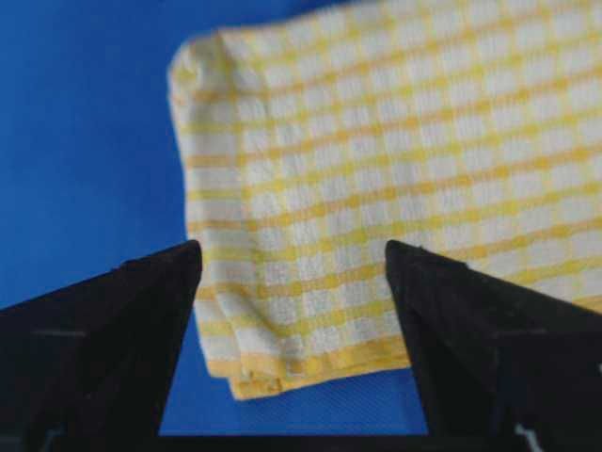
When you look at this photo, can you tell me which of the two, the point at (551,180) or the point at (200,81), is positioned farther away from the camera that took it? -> The point at (200,81)
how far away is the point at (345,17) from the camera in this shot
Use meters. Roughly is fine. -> 0.24 m
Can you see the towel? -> Yes
